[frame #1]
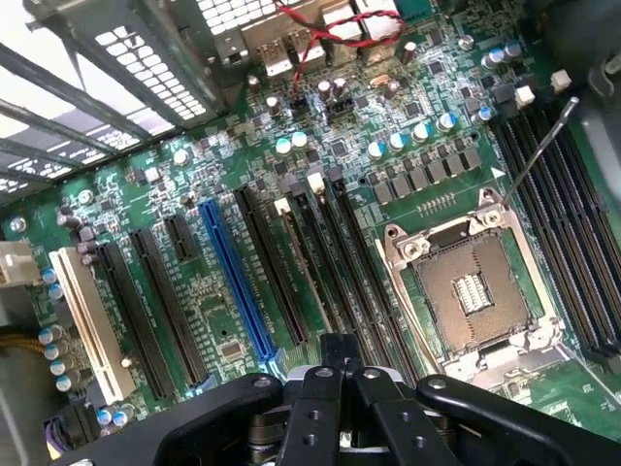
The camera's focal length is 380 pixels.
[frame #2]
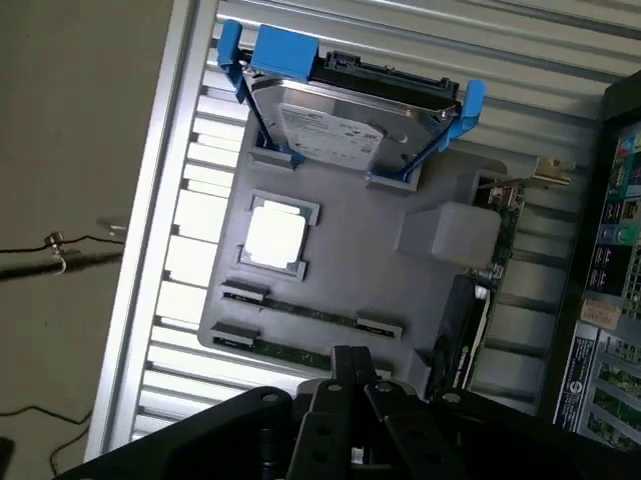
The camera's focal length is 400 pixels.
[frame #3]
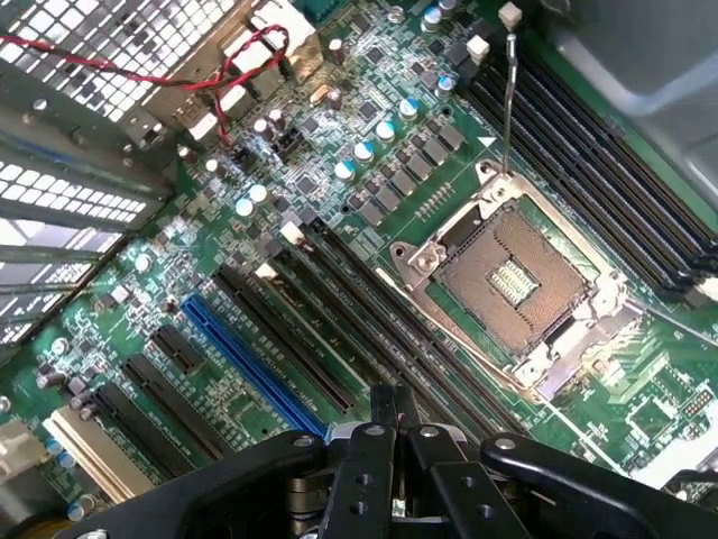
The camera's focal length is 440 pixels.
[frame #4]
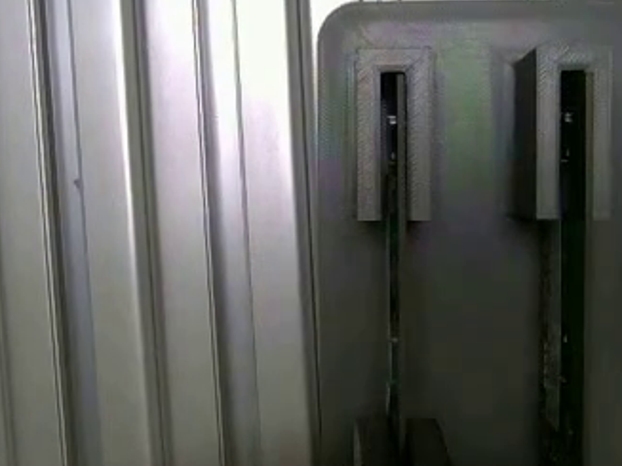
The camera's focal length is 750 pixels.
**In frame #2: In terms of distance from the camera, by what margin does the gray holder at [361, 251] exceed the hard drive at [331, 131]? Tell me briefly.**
Estimated 0.095 meters.

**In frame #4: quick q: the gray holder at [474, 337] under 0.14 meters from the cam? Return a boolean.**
false

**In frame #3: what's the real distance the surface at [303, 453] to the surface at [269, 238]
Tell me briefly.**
Roughly 0.126 meters in a straight line.

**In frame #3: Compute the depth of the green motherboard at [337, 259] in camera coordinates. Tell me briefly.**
Roughly 0.209 meters from the viewpoint.

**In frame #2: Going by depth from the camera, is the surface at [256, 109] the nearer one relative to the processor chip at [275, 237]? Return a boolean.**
true

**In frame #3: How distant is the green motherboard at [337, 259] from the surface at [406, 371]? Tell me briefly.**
roughly 0.061 meters

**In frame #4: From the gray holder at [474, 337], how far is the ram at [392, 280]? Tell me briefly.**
~0.026 meters

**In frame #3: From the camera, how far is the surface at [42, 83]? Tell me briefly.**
About 0.136 meters.

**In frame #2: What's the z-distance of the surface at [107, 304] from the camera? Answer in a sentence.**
It's about 1.138 meters away.

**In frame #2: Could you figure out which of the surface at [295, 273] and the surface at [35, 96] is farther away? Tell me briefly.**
Farther: the surface at [35, 96]

